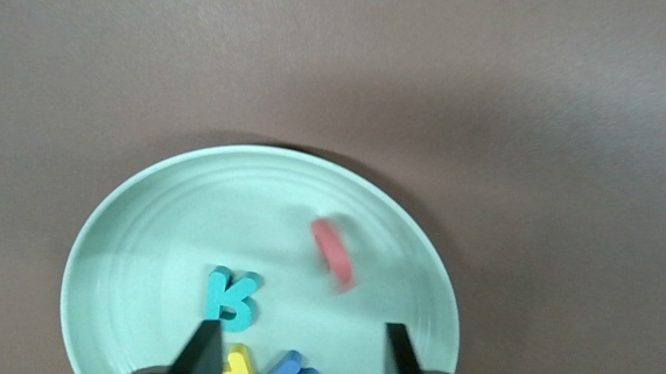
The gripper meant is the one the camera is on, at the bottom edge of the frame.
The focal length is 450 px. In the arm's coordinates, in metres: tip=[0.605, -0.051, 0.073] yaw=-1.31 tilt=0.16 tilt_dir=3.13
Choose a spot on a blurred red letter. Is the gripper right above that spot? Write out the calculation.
Blurred red letter: at (333, 252)
Where the gripper would land: (317, 271)
Gap right in the picture ≈ 0.008 m
Gap up in the picture ≈ 0.012 m
Picture right, in the arm's axes = (cos(yaw), sin(yaw)) = (cos(-1.31), sin(-1.31)) = (0.258, -0.966)
Picture up, in the arm's axes = (-sin(yaw), cos(yaw)) = (0.966, 0.258)
Move = gap right × picture right + gap up × picture up = 0.008 × (0.258, -0.966) + 0.012 × (0.966, 0.258) = (0.014, -0.005) m
Goal = tip + move = (0.605, -0.051) + (0.014, -0.005) = (0.619, -0.056) m
Length of the move = √(0.014² + (-0.005)²) = 0.015 m
Lined up (within 0.02 m)? 0.015 < 0.02, so yes
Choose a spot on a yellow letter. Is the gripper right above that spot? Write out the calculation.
Yellow letter: at (237, 372)
Where the gripper would land: (317, 271)
Gap right in the picture ≈ -0.046 m
Gap up in the picture ≈ -0.058 m
Picture right, in the arm's axes = (cos(yaw), sin(yaw)) = (cos(-1.31), sin(-1.31)) = (0.258, -0.966)
Picture up, in the arm's axes = (-sin(yaw), cos(yaw)) = (0.966, 0.258)
Move = gap right × picture right + gap up × picture up = -0.046 × (0.258, -0.966) + (-0.058) × (0.966, 0.258) = (-0.068, 0.029) m
Goal = tip + move = (0.605, -0.051) + (-0.068, 0.029) = (0.537, -0.022) m
Length of the move = √((-0.068)² + 0.029²) = 0.074 m
Lined up (within 0.02 m)? 0.074 ≥ 0.02, so no
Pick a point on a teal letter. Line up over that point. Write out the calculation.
Teal letter: at (232, 297)
Where the gripper would land: (317, 271)
Gap right in the picture ≈ -0.045 m
Gap up in the picture ≈ -0.012 m
Picture right, in the arm's axes = (cos(yaw), sin(yaw)) = (cos(-1.31), sin(-1.31)) = (0.258, -0.966)
Picture up, in the arm's axes = (-sin(yaw), cos(yaw)) = (0.966, 0.258)
Move = gap right × picture right + gap up × picture up = -0.045 × (0.258, -0.966) + (-0.012) × (0.966, 0.258) = (-0.023, 0.040) m
Goal = tip + move = (0.605, -0.051) + (-0.023, 0.040) = (0.582, -0.011) m
Length of the move = √((-0.023)² + 0.040²) = 0.046 m
Already lined up (within 0.02 m)? 0.046 ≥ 0.02, so no
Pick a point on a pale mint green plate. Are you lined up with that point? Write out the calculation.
Pale mint green plate: at (141, 252)
Where the gripper would land: (317, 271)
Gap right in the picture ≈ -0.091 m
Gap up in the picture ≈ 0.013 m
Picture right, in the arm's axes = (cos(yaw), sin(yaw)) = (cos(-1.31), sin(-1.31)) = (0.258, -0.966)
Picture up, in the arm's axes = (-sin(yaw), cos(yaw)) = (0.966, 0.258)
Move = gap right × picture right + gap up × picture up = -0.091 × (0.258, -0.966) + 0.013 × (0.966, 0.258) = (-0.011, 0.091) m
Goal = tip + move = (0.605, -0.051) + (-0.011, 0.091) = (0.594, 0.040) m
Length of the move = √((-0.011)² + 0.091²) = 0.092 m
Lined up (within 0.02 m)? 0.092 ≥ 0.02, so no
